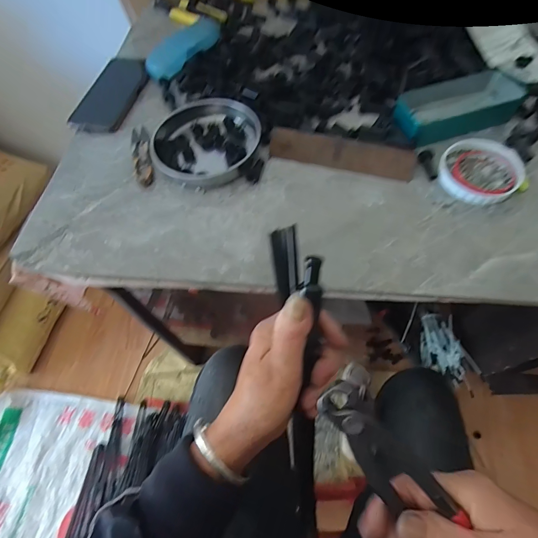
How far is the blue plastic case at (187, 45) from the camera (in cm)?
56.6
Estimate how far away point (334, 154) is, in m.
0.421
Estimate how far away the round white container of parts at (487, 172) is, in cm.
41.5
